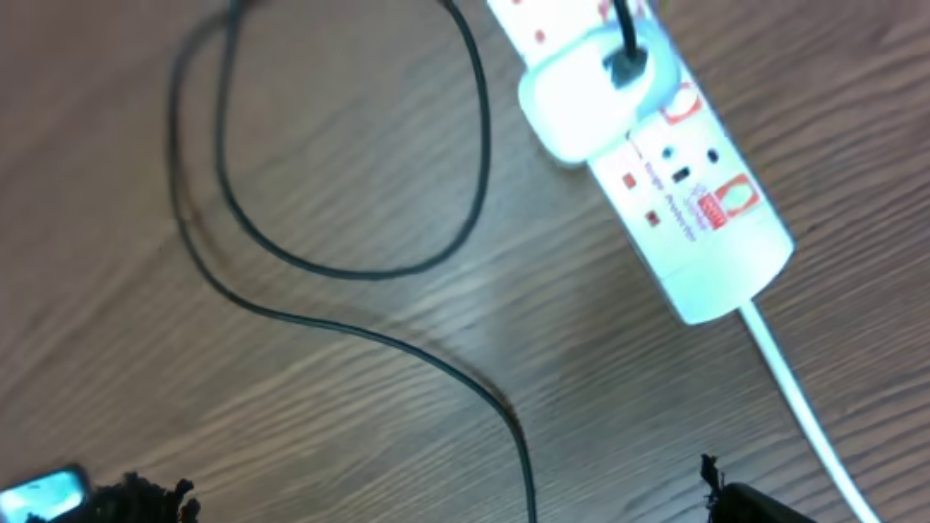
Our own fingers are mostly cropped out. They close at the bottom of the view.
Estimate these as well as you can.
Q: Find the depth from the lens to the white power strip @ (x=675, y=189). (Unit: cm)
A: Close to 27.6cm.
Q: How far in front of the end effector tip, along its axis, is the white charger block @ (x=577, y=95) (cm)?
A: Around 19.3cm forward.
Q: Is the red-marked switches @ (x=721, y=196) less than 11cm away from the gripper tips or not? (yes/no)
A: No.
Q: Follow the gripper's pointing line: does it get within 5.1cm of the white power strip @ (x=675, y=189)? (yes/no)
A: No.
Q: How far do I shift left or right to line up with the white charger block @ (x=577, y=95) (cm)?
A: It comes to 5.8cm to the right.
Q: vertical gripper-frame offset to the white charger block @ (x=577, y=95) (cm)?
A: About 5.4cm up.
